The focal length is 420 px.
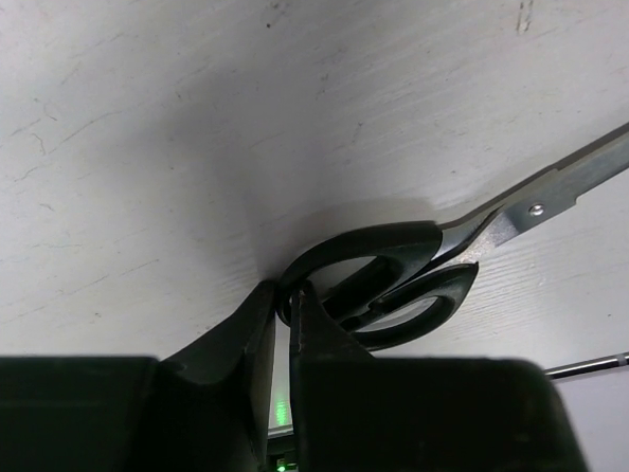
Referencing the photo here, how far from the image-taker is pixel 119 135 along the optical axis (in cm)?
9.6

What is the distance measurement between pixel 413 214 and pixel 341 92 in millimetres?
47

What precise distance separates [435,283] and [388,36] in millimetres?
88

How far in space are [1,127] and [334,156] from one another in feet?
0.256

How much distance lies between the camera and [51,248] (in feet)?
0.406

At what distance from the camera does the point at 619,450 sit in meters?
0.390

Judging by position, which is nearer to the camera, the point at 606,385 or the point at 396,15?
the point at 396,15

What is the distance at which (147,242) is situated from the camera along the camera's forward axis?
125 millimetres

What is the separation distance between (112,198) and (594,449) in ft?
1.475

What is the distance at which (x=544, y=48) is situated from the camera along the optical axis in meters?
0.089

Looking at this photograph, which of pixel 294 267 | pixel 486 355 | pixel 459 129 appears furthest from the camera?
pixel 486 355

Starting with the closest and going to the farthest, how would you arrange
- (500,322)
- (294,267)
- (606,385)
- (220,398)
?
(220,398) < (294,267) < (500,322) < (606,385)

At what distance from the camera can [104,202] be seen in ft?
0.367

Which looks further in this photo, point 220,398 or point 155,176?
point 155,176

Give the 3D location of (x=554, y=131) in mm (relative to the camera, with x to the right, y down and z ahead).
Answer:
(60, -26, 106)

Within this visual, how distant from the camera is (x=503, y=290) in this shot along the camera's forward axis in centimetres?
16.1

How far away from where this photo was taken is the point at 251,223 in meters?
0.123

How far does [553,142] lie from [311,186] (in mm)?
63

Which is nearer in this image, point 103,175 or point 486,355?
point 103,175

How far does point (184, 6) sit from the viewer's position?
0.253ft

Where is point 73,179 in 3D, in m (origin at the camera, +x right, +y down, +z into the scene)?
(-0.062, -0.015, 0.105)

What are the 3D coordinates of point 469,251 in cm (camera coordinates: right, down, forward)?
(5.1, 0.5, 13.8)

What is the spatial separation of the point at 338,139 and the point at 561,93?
0.172 feet
